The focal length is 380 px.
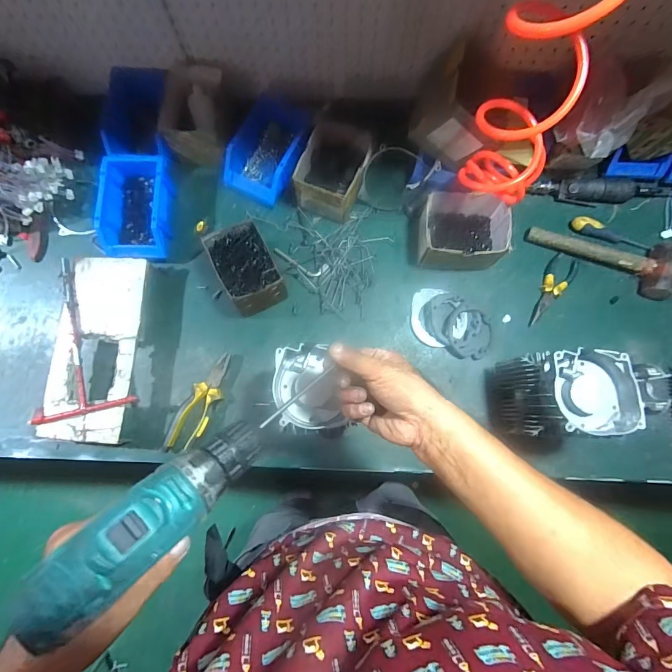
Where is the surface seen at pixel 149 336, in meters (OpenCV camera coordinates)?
(-0.358, 0.002, 0.737)

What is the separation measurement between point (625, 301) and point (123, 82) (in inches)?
41.52

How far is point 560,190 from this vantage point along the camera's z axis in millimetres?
746

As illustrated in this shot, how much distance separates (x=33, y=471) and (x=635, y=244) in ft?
6.535

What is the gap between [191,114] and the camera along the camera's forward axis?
0.753m

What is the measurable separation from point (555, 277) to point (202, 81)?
2.537 feet

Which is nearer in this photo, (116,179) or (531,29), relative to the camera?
(531,29)

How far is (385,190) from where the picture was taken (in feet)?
2.533

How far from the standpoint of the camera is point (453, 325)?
28.44 inches

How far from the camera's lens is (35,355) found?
0.732 m

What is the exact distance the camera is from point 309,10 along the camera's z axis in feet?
2.064

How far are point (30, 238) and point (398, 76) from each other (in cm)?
79.6

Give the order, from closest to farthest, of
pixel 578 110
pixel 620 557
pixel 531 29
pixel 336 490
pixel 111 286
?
pixel 620 557 < pixel 531 29 < pixel 578 110 < pixel 111 286 < pixel 336 490

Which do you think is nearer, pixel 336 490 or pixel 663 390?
pixel 663 390

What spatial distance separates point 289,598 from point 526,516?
0.208m

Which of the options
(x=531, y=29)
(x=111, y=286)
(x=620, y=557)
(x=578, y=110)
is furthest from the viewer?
(x=111, y=286)

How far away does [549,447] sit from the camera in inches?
26.86

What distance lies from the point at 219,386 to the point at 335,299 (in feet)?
0.899

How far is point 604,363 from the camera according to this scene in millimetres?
529

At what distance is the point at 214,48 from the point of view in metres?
0.697

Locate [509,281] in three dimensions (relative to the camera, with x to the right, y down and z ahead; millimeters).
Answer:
(333, -104, 737)

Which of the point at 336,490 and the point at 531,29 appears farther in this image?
the point at 336,490

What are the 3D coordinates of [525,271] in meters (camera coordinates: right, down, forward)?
(0.366, -0.125, 0.738)
